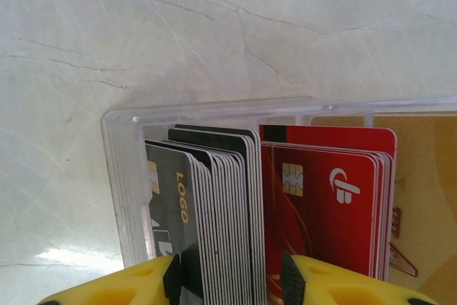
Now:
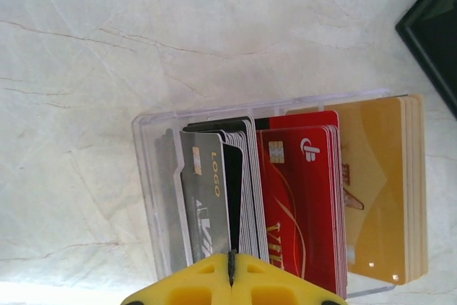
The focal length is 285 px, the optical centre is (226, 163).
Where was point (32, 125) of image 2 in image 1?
[81, 108]
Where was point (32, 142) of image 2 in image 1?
[81, 128]
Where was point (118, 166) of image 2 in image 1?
hidden
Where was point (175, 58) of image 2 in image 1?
[260, 30]
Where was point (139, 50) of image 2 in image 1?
[217, 18]
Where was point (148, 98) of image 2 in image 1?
[222, 81]
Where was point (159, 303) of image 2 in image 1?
on the gripper
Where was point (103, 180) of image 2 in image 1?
hidden
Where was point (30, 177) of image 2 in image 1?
[77, 171]
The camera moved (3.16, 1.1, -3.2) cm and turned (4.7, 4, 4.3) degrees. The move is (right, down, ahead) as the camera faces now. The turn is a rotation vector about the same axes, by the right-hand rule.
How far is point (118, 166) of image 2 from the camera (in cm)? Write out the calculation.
In image 1: hidden, so can't triangulate
Depth ≈ 16.0 cm
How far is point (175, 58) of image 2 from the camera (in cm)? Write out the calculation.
In image 1: (260, 30)
Lens distortion: small
With the camera's turn undone = (260, 30) rotated by (-4.7, -4, -4.3) degrees = (230, 57)
Disparity in x = 230 − 175 = 55 px
Pixels from centre = 230 − 226 = 4 px
Depth = (focal length × move right − pixels from centre × move ahead) / disparity = (285 × 3.16 − 4 × (-3.2)) / 55 = (900.6 − (-12.8)) / 55 = 913.4 / 55 = 16.6 cm
